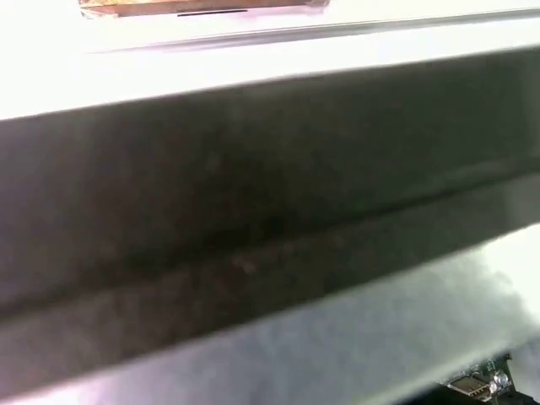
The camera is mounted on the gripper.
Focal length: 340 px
A string stretched from the surface at x=251, y=43 to the surface at x=349, y=24 would measure 7 cm.
The image puts the surface at x=161, y=23 at a depth of 20 cm.
Measured in 3D, the distance from the surface at x=161, y=23 to the surface at x=526, y=15 is 29 cm.
The surface at x=484, y=387 is at a depth of 17 cm.
